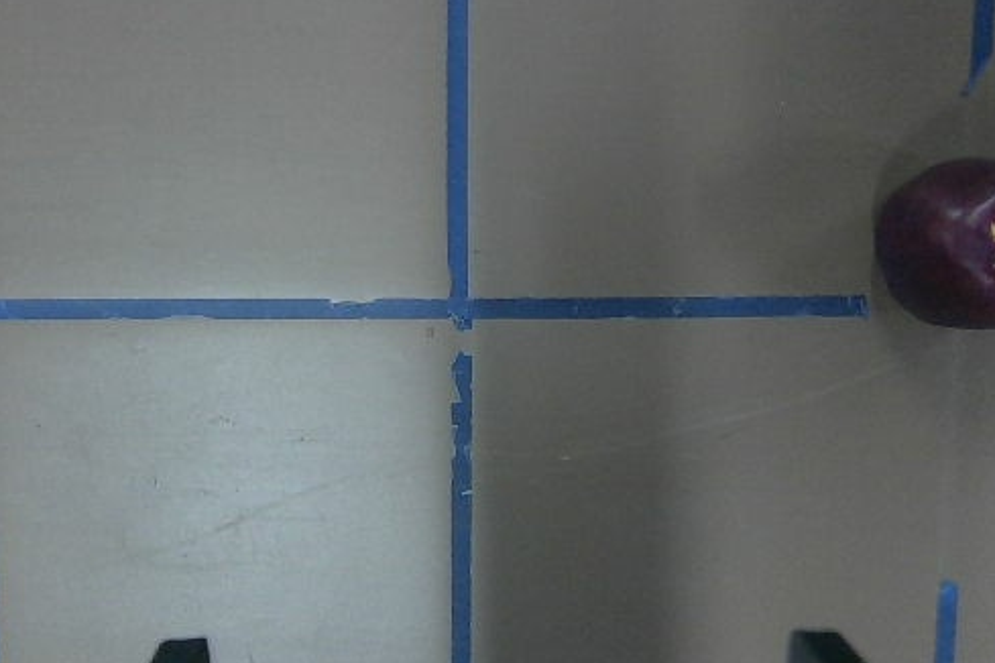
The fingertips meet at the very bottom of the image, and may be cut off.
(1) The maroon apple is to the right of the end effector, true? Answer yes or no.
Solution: Yes
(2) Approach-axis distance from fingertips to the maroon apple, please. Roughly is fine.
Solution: 9 inches
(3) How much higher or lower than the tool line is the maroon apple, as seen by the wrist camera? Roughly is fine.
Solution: Up by 3 inches
